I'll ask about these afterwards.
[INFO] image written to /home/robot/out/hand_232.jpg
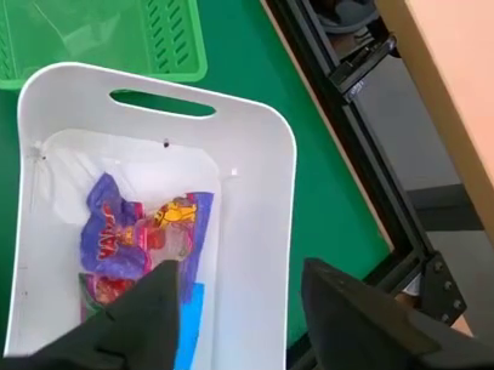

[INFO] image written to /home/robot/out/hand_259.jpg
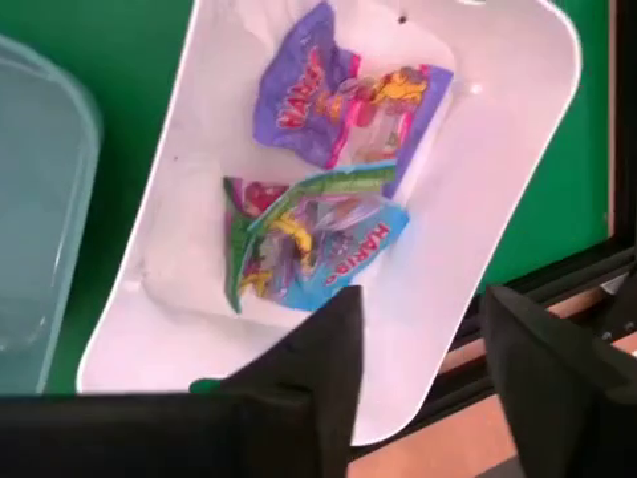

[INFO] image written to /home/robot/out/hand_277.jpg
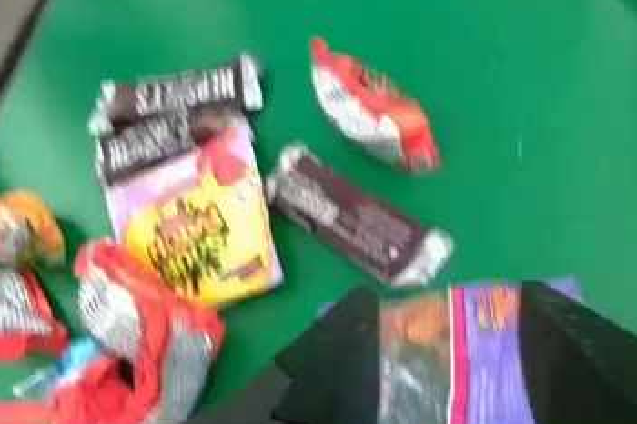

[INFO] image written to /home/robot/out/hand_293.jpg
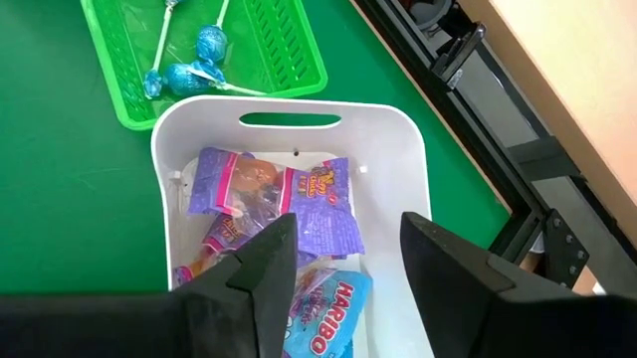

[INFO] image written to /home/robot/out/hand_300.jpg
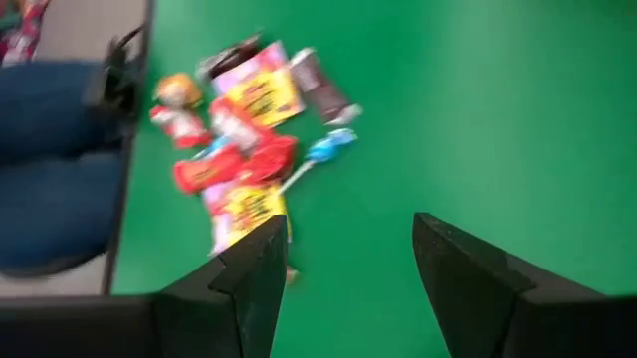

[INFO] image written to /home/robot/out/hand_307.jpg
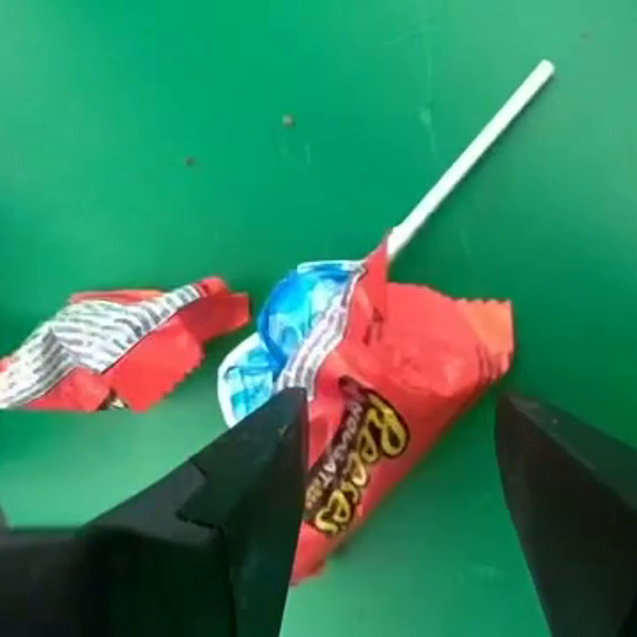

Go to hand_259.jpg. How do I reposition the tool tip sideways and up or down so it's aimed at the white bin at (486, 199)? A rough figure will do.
Translate 4 cm to the right and 0 cm up.
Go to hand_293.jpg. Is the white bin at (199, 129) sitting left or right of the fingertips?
Left.
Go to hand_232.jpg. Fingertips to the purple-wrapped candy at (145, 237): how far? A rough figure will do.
It's 13 cm.
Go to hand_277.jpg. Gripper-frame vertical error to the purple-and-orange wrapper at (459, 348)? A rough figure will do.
You need 5 cm down.
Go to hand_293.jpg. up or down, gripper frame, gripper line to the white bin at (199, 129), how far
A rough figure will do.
Estimate: 2 cm up.
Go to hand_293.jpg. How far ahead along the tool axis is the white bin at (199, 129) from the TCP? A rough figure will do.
7 cm.
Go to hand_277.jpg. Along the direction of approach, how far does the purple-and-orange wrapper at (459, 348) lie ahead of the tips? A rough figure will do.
Around 6 cm forward.
